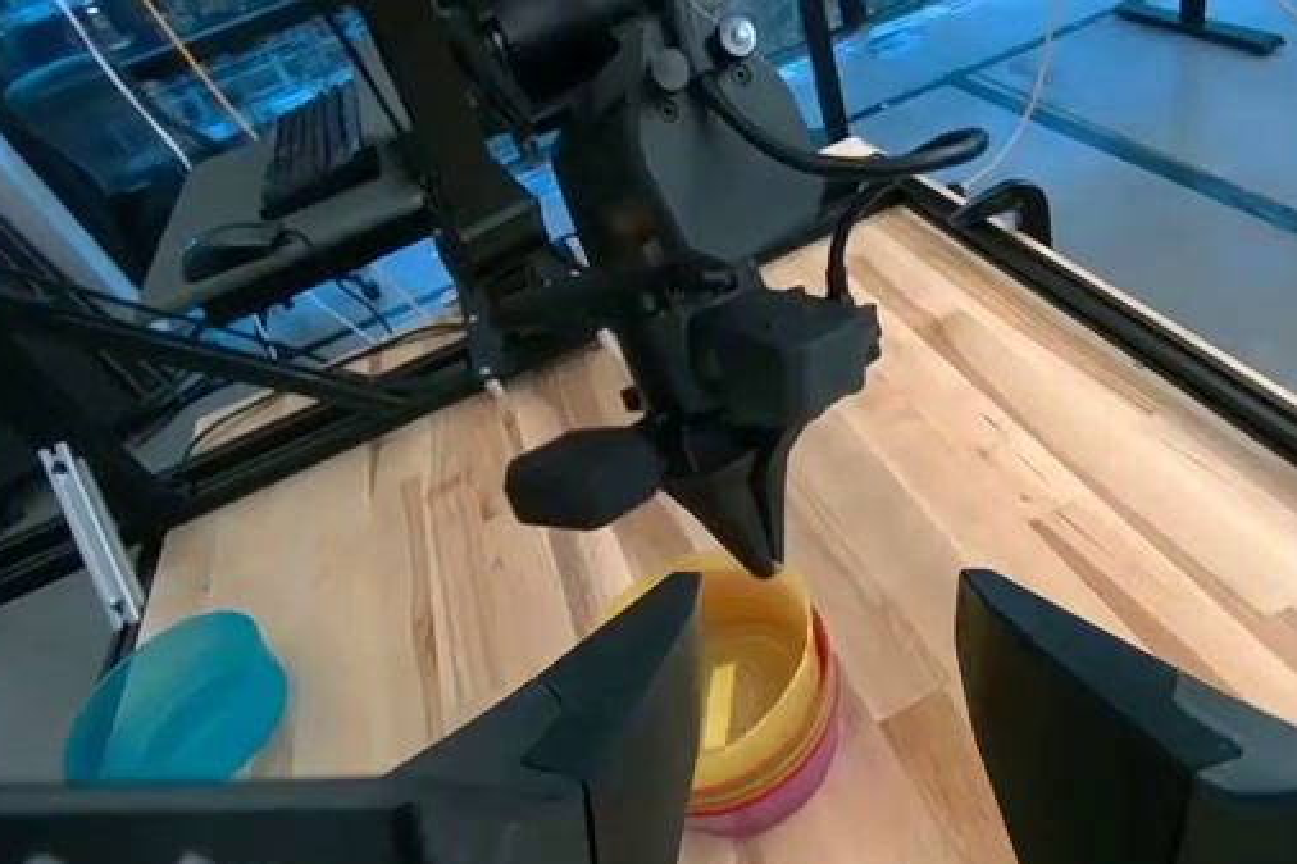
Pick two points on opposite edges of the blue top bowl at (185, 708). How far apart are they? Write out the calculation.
Real span ~ 12.2 cm
Opposite edges: (93, 696), (285, 696)
Span in the image = 285 - 93 = 192 px
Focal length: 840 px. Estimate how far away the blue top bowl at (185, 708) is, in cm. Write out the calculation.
Depth = focal length * real span / span in the image = 840 * 12.2 / 192 = 53.4 cm
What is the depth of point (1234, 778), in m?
0.057
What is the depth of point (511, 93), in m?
0.295
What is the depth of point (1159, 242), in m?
2.421
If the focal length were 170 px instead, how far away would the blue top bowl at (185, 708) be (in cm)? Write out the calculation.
Depth = focal length * real span / span in the image = 170 * 12.2 / 192 = 10.8 cm
